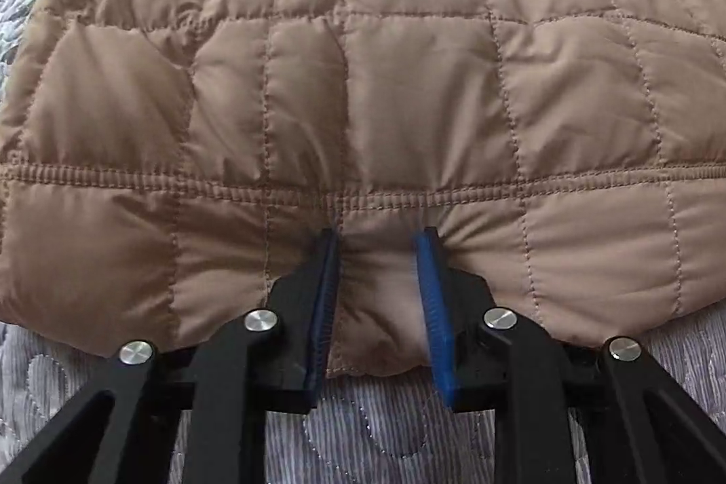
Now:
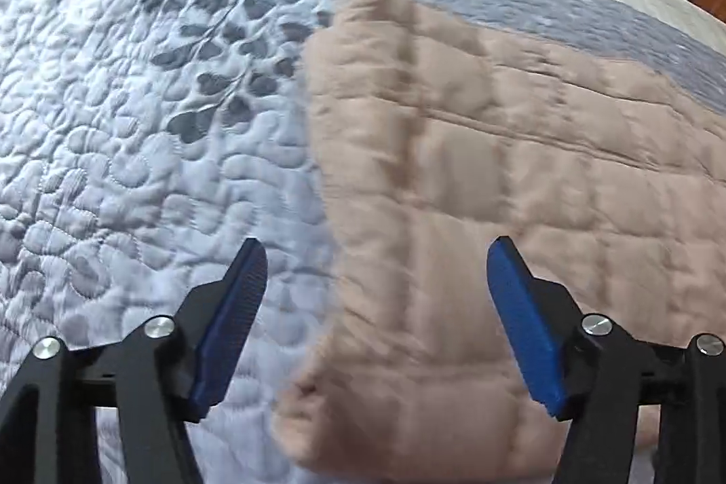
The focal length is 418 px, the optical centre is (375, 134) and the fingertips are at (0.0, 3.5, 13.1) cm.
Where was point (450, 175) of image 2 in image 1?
out of view
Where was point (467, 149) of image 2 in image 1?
out of view
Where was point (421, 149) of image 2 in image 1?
out of view
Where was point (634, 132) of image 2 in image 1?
out of view
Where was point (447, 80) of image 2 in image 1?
out of view
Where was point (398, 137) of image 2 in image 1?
out of view
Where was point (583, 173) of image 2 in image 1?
out of view
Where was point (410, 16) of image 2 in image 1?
out of view
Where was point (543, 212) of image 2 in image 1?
[234, 5]
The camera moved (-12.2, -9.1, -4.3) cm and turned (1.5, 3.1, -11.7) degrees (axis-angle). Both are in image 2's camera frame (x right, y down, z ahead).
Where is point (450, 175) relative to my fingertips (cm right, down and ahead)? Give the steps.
Match in image 1: out of view, so can't triangulate
Depth: about 17.6 cm
Right of the camera = (x - centre x) * depth / focal length = (450 - 375) * 17.6 / 418 = 3.2 cm
Down from the camera = (y - centre y) * depth / focal length = (175 - 134) * 17.6 / 418 = 1.7 cm
From the fingertips = (right, down, depth) - fingertips = (3.2, 1.7, 17.6) - (0.0, 3.5, 13.1) = (3.2, -1.8, 4.5) cm
Between the fingers? no
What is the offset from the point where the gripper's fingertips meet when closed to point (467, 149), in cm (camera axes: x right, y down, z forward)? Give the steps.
Match in image 1: out of view, so can't triangulate
Depth: about 18.9 cm
Right of the camera = (x - centre x) * depth / focal length = (467 - 375) * 18.9 / 418 = 4.2 cm
Down from the camera = (y - centre y) * depth / focal length = (149 - 134) * 18.9 / 418 = 0.7 cm
From the fingertips = (right, down, depth) - fingertips = (4.2, 0.7, 18.9) - (0.0, 3.5, 13.1) = (4.2, -2.8, 5.8) cm
Between the fingers? no
